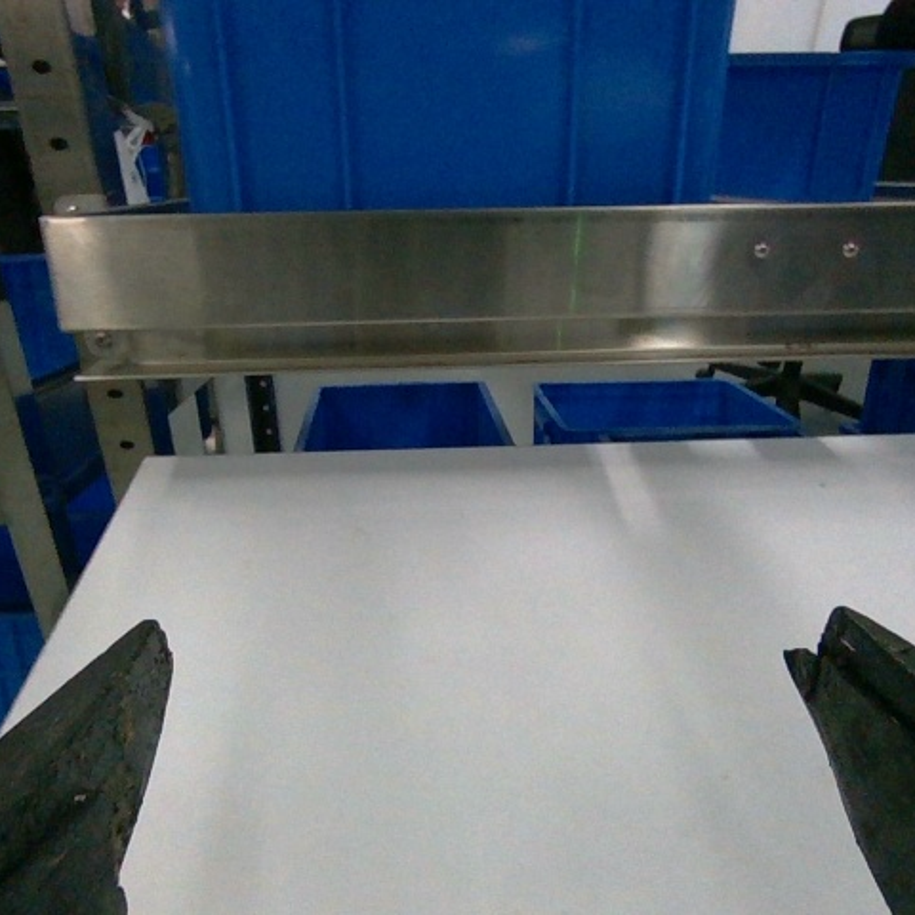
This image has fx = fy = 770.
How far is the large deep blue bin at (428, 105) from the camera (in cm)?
45.4
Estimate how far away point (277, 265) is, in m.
0.469
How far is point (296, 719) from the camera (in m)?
0.360
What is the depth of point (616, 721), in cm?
35.7
